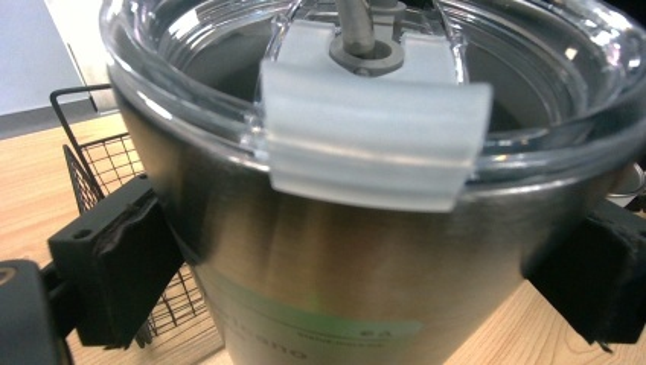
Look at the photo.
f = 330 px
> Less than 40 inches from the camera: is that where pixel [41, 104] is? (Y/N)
N
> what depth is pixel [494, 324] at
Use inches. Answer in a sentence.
In this image, the depth of pixel [494, 324] is roughly 9.8 inches.
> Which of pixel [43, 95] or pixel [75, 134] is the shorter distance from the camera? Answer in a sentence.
Between pixel [75, 134] and pixel [43, 95], the nearer to the camera turns out to be pixel [75, 134].
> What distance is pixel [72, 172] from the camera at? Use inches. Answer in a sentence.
The camera sees pixel [72, 172] at a depth of 8.9 inches.
